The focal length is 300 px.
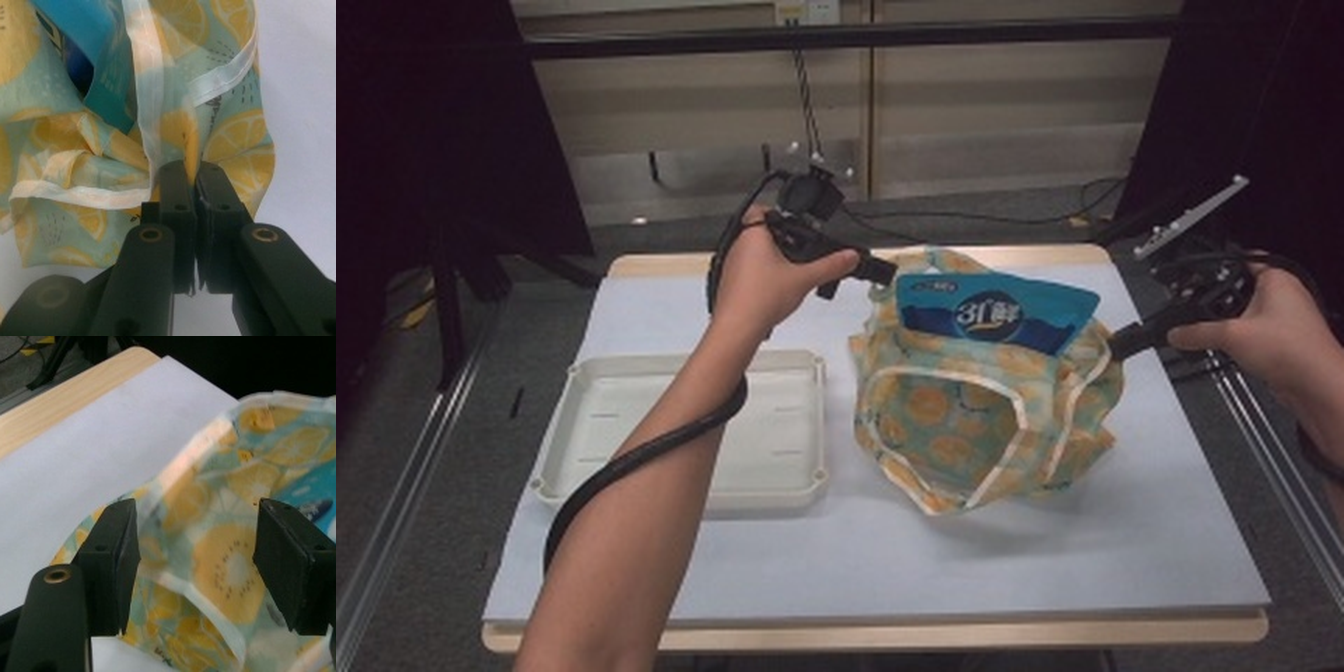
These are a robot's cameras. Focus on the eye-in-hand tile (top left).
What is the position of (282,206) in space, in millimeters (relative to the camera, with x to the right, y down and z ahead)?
(100, 34, 268)

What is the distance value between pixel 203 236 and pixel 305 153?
0.23 metres

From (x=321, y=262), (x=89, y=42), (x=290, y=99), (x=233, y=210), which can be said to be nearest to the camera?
(x=233, y=210)

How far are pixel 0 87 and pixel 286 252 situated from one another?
0.319 ft

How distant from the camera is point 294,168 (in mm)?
273

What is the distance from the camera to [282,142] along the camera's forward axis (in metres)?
0.28

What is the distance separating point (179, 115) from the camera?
10.2 centimetres

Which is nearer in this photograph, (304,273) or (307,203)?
(304,273)

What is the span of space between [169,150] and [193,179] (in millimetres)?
15

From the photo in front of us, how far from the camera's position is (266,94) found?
0.29 meters

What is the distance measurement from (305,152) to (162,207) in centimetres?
23.2

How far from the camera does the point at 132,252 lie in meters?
0.07

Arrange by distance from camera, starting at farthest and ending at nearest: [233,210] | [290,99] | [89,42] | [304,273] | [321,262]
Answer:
1. [290,99]
2. [321,262]
3. [89,42]
4. [233,210]
5. [304,273]

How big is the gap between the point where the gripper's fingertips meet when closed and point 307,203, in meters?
0.19

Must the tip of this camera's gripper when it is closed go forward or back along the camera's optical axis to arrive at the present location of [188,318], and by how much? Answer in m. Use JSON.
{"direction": "forward", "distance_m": 0.145}

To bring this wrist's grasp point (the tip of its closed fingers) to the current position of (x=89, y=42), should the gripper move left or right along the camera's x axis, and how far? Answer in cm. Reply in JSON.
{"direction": "left", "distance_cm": 5.4}

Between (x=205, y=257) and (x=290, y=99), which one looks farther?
(x=290, y=99)

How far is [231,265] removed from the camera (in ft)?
0.26

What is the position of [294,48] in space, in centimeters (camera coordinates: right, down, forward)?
(12.2, -11.6, 29.5)

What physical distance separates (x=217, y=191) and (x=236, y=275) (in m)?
0.02

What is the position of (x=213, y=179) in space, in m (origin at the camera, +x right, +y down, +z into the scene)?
(0.014, 0.004, 0.097)

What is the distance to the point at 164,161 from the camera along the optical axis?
11.0cm

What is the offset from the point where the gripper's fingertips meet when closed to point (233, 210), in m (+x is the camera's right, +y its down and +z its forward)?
(0.010, 0.003, -0.033)

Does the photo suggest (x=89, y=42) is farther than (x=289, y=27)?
No

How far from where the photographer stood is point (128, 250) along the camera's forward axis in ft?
0.22

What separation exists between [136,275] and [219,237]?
0.093 ft

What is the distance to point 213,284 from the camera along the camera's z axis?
8.1 centimetres
